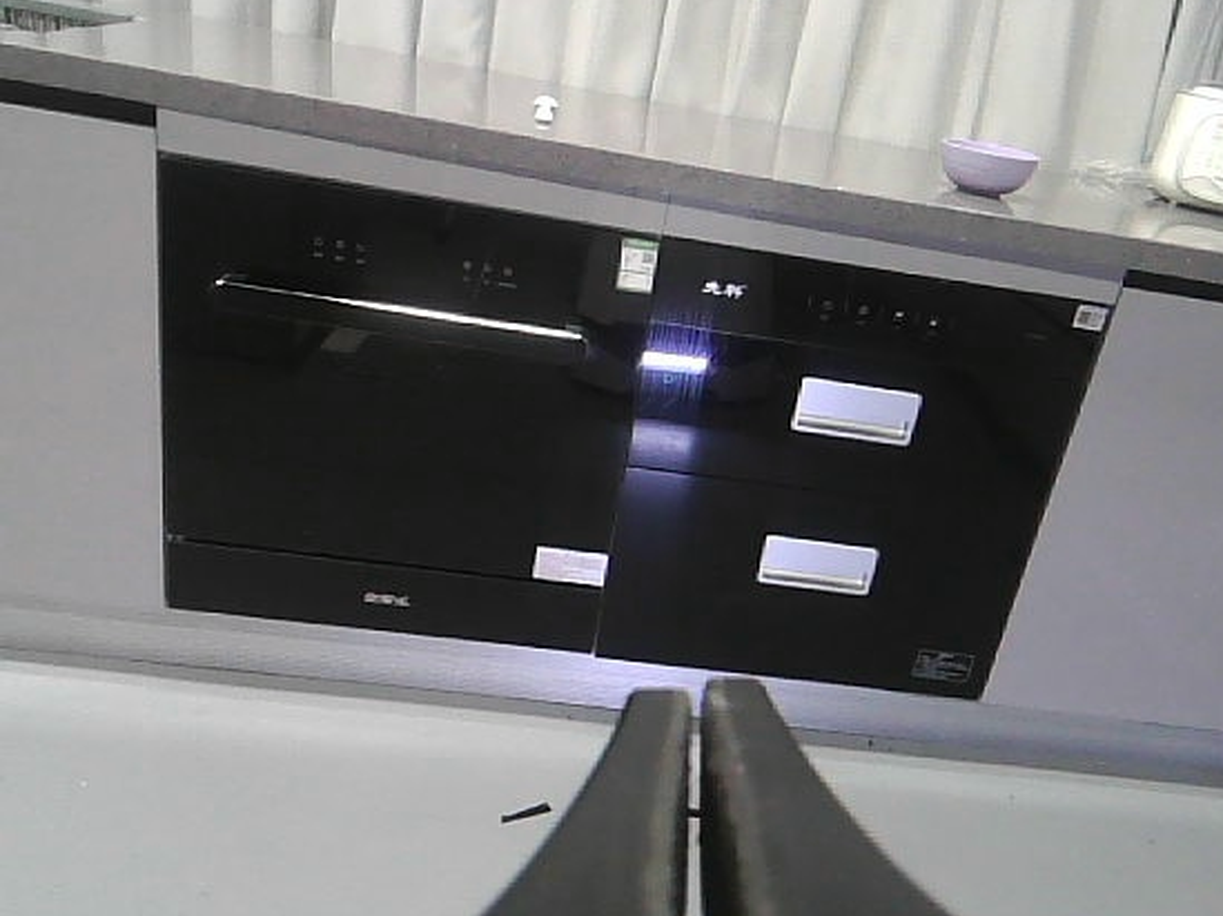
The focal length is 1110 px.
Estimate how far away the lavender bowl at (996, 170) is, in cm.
142.7
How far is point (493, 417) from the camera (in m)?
1.426
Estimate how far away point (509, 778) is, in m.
1.488
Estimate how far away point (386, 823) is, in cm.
137.2
